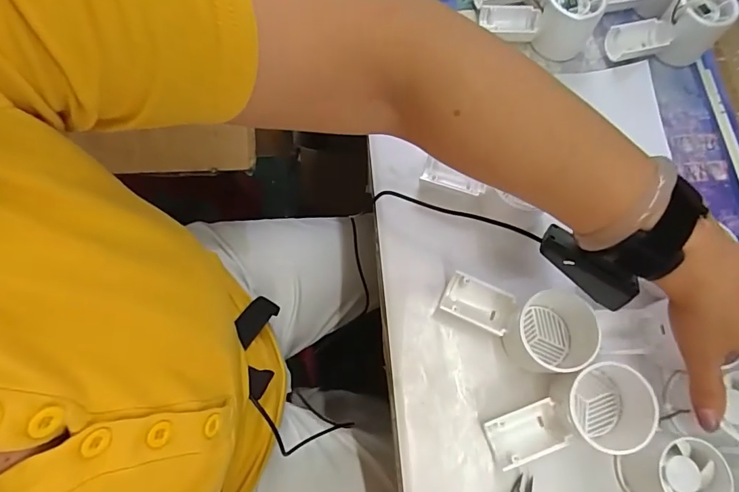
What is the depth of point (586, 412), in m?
0.312
